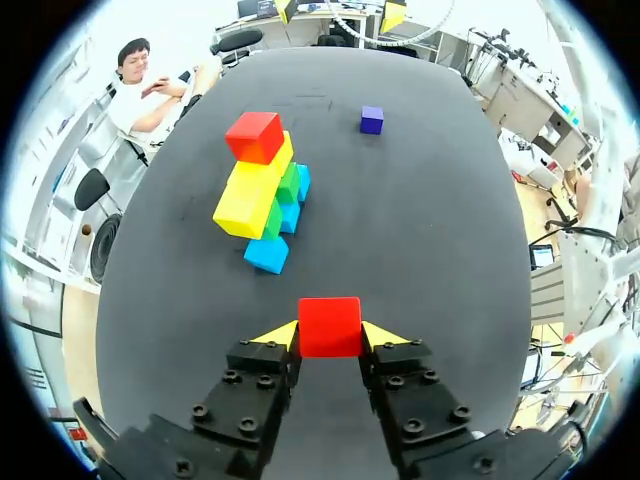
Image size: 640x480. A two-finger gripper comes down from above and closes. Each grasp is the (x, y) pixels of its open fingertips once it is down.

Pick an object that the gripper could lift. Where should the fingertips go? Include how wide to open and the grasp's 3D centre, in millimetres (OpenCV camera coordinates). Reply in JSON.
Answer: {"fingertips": [[353, 122], [387, 126]], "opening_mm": 51, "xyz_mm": [62, -181, 276]}

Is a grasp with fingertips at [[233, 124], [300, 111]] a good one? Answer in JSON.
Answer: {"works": false, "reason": "misses"}

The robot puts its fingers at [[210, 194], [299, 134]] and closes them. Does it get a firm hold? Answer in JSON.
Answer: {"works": true}

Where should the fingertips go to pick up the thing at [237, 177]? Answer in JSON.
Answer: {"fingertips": [[213, 175], [298, 164]]}

